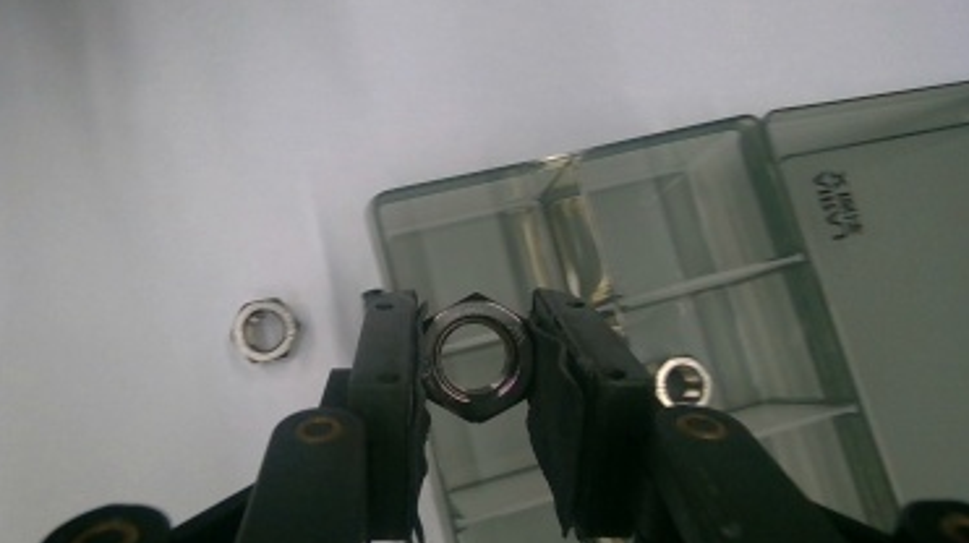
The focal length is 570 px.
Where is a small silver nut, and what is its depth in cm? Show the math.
Position in the image: (265, 325)
Endpoints: (242, 308), (289, 354)
Apparent size = sqrt((289 - 242)**2 + (354 - 308)**2) = 66 px
True size ~ 2.2 cm
Depth = focal length * true size / apparent size = 570 * 2.2 / 66 = 19.0 cm
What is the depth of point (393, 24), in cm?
22.4
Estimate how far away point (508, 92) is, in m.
0.224
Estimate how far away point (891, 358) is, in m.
0.207
